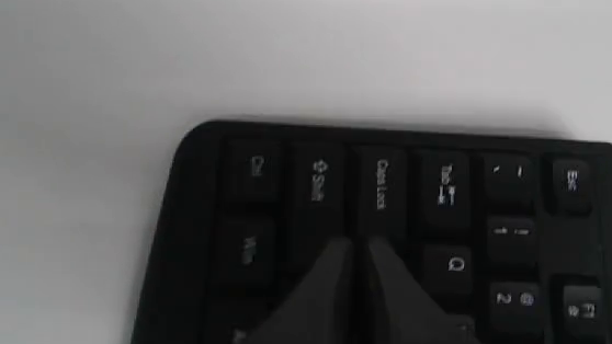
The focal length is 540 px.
Operator: Give the two-axis move, ignoring depth, that centers the gripper on the key at pixel (381,204).
Robot: 0.008 meters to the right; 0.004 meters up.
Operator: Sideways adjustment for the keyboard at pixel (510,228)?
Robot: 0.045 meters to the right.
Operator: If the end effector travels 0.02 meters straight along where it's pointed, does it stop short of the keyboard? Reply YES or NO.
Robot: YES.
